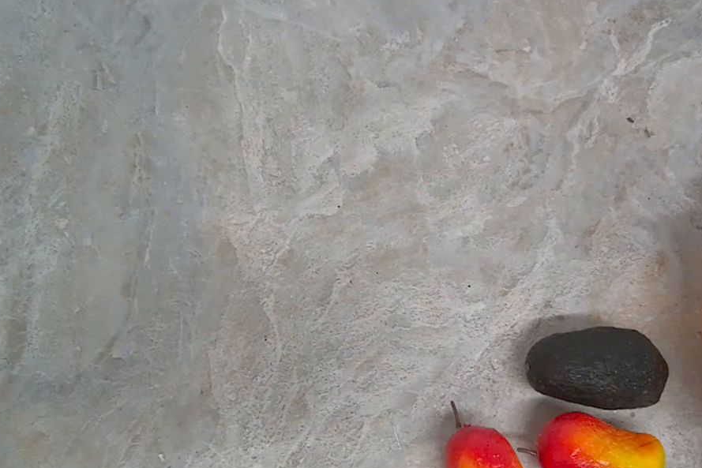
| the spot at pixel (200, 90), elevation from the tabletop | 0.0 centimetres |
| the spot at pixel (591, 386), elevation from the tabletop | 2.7 centimetres |
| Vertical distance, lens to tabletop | 36.8 centimetres |
